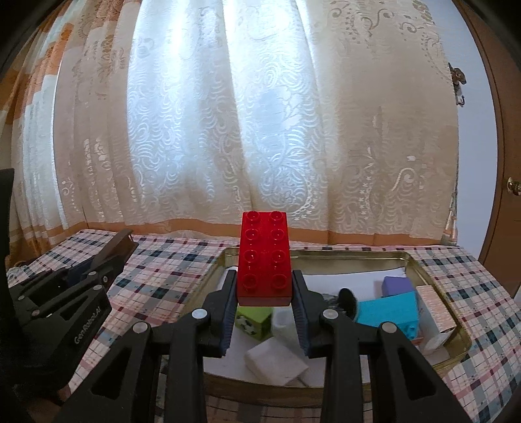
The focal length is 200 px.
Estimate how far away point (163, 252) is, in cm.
37.2
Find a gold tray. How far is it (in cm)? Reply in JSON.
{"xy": [306, 260], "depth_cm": 28.4}
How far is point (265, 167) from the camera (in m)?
0.35
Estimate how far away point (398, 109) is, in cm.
25.3
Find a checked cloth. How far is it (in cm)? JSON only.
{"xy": [161, 273], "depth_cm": 30.7}
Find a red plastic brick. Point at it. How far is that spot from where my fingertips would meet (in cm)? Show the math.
Where the fingertips would meet: pixel (264, 279), depth ≈ 12.9 cm
Red plastic brick: pixel (264, 265), depth ≈ 11.3 cm
Ahead = object depth - fingertip depth = 11.3 - 12.9 = -1.6 cm
Right of the fingertips ≈ 0.0 cm
Down from the fingertips ≈ -1.3 cm
Total distance = sqrt(ahead^2 + right^2 + down^2) = sqrt((-1.6)^2 + 0.0^2 + (-1.3)^2) = 2.1 cm
